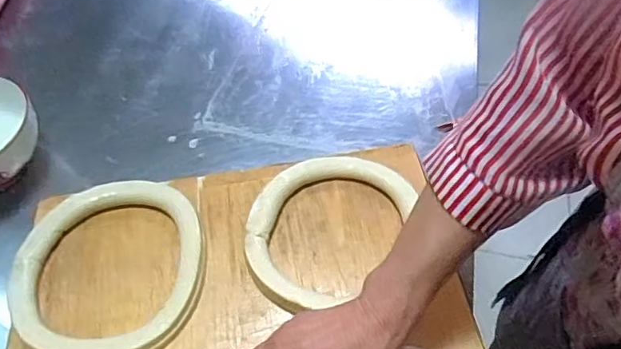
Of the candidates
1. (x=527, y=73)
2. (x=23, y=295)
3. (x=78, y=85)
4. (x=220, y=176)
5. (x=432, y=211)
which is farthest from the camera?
(x=78, y=85)

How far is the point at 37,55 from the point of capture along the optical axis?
0.722 metres

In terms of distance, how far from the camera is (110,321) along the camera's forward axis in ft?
1.608

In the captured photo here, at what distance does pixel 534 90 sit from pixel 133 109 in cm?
47.9

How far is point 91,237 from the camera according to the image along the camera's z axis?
53.9 cm

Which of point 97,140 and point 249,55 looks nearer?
point 97,140

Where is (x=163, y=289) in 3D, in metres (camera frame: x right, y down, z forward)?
(-0.137, 0.107, 0.511)

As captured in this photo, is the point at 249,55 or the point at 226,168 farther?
the point at 249,55

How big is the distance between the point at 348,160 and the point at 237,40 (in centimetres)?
27.6

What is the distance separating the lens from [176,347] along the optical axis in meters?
0.474

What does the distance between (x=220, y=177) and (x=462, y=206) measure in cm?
29.7

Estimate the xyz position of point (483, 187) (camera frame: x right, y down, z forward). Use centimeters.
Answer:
(11.4, 0.8, 35.1)

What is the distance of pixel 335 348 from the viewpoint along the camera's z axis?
0.374 metres

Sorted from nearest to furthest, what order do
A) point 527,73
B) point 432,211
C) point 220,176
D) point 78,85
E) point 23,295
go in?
point 527,73, point 432,211, point 23,295, point 220,176, point 78,85

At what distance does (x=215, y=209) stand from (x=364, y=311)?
22.7cm

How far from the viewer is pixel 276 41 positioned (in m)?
0.710

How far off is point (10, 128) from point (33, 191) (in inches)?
2.95

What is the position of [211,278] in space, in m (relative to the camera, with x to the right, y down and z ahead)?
(-0.093, 0.097, 0.513)

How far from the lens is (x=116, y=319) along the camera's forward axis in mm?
492

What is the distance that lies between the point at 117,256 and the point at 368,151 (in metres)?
0.277

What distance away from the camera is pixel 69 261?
0.525m

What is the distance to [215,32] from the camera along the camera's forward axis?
2.428ft
